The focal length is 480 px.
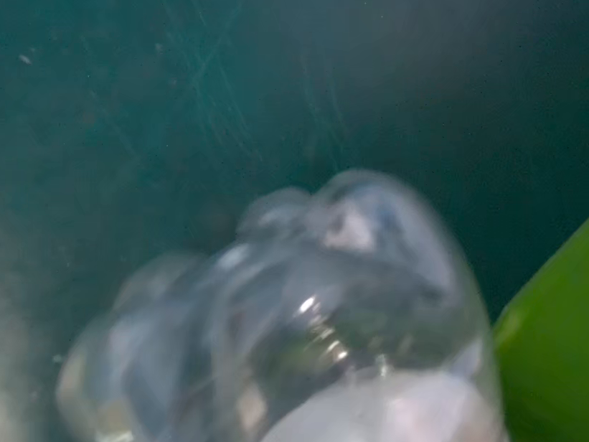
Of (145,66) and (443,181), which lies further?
(443,181)

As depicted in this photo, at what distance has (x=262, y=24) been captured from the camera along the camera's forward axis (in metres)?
0.10

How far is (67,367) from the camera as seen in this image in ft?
0.31

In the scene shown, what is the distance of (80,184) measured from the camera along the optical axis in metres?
0.10

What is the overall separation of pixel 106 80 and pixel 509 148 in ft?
0.32

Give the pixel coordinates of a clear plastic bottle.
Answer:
[285,438]

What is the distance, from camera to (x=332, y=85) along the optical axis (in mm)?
110

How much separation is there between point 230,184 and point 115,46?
0.105 feet

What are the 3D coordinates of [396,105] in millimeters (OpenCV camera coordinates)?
(24, -25, 115)

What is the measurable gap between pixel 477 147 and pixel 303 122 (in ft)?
0.15

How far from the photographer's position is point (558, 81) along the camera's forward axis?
0.13 meters

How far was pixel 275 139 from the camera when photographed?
10.7 centimetres

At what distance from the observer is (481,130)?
12.2 centimetres

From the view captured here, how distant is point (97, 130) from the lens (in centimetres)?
9.7

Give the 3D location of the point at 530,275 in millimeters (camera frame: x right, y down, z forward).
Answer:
(65, 14, 128)

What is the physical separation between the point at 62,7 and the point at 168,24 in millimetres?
19

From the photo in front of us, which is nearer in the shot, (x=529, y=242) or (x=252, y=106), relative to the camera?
(x=252, y=106)
